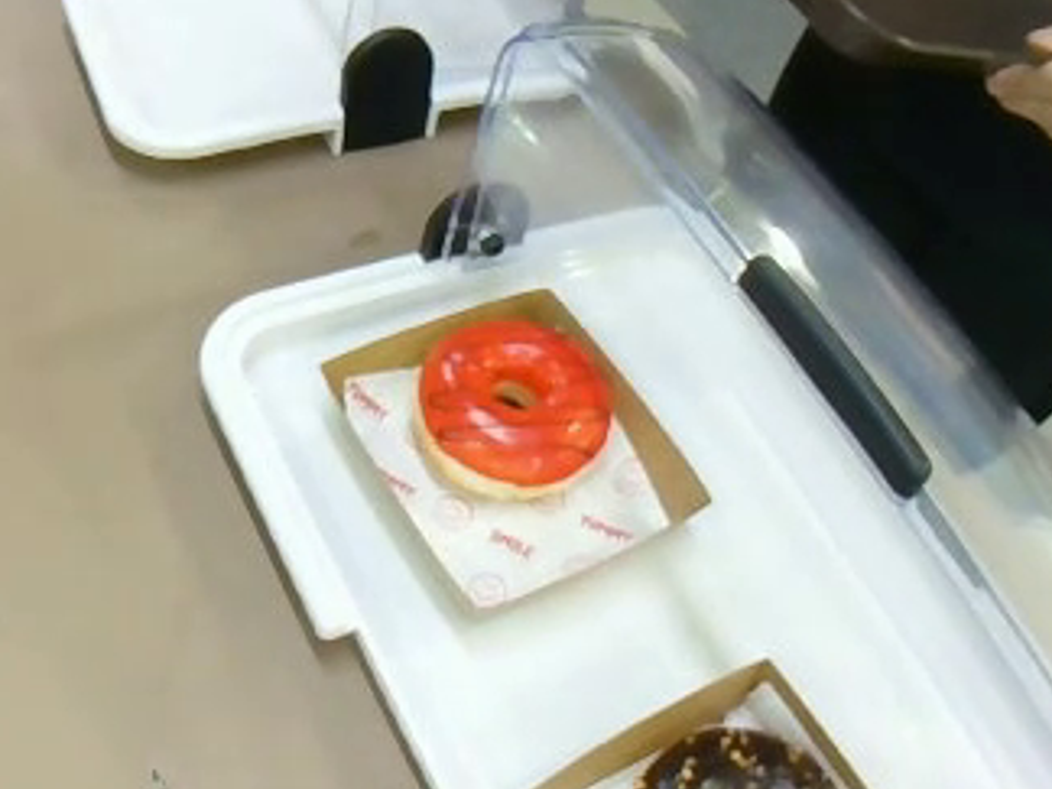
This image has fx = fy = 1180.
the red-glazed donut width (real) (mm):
87
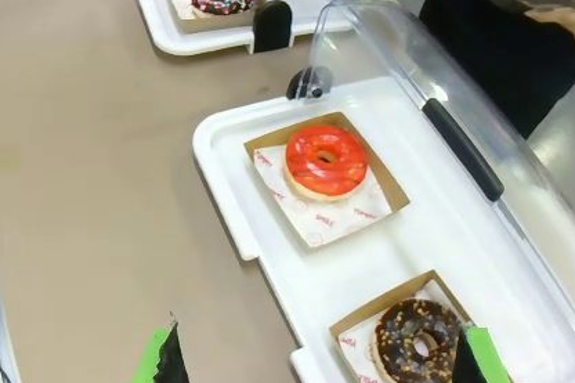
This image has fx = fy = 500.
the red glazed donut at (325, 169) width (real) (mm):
86
